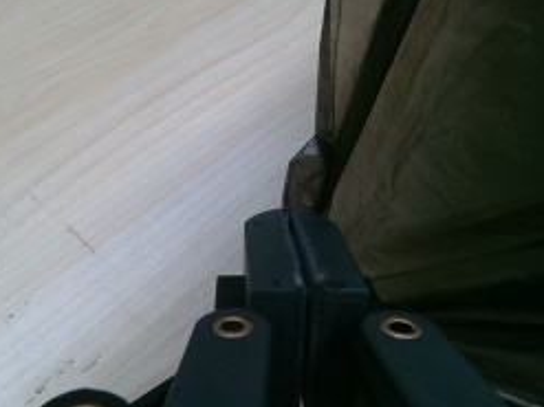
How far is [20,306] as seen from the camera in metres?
0.189

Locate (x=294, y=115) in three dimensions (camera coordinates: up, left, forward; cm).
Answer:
(4.9, -1.2, 26.9)

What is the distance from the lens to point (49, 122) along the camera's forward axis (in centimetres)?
24.6

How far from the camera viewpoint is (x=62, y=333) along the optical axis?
7.28 inches

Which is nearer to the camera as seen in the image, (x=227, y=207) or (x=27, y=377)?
(x=27, y=377)

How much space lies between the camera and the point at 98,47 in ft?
0.929

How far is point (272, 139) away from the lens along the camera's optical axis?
0.256 metres

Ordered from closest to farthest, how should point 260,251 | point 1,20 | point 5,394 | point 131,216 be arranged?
point 260,251 < point 5,394 < point 131,216 < point 1,20

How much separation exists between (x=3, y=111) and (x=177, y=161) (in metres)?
0.099

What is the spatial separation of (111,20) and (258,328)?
11.11 inches

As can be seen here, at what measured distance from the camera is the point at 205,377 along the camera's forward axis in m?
0.061

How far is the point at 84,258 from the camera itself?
20.4cm

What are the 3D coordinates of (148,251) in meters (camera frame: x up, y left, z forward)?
(-0.022, 0.055, 0.210)

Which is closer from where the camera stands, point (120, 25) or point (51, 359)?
point (51, 359)

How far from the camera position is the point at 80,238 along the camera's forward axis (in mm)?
209

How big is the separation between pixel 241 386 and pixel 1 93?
255mm

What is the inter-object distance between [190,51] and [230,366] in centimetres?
25.7

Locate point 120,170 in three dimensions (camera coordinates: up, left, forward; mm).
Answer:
(16, 76, 233)

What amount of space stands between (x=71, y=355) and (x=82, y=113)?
0.131 m

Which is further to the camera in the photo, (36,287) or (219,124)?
(219,124)

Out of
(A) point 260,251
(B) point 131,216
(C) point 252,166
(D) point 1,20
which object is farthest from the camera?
(D) point 1,20

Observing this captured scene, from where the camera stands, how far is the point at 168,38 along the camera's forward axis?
294mm

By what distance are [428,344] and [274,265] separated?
0.103 ft
